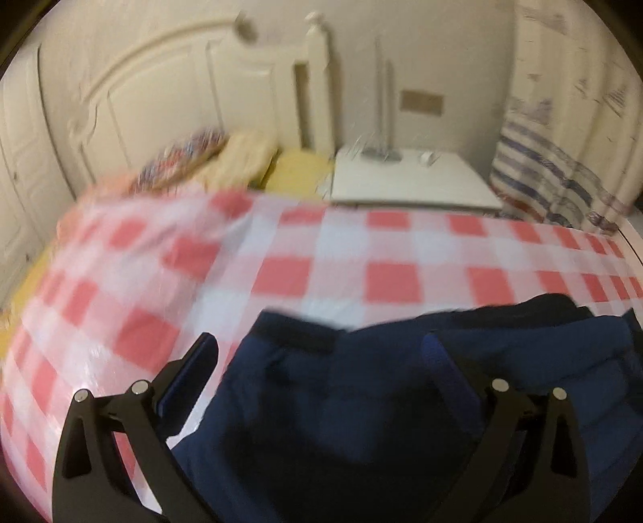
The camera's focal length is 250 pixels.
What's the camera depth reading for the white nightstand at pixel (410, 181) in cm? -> 68.0 centimeters.
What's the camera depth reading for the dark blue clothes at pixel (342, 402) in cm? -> 13.0 centimeters.
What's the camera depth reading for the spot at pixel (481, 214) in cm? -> 60.1 centimeters.
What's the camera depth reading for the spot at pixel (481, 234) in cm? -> 28.0 centimeters.
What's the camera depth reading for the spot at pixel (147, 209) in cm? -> 28.5 centimeters.
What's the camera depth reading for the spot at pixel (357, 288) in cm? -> 23.9 centimeters.
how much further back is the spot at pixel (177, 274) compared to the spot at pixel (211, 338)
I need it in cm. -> 13.4 centimeters.
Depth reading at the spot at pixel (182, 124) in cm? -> 82.5 centimeters.
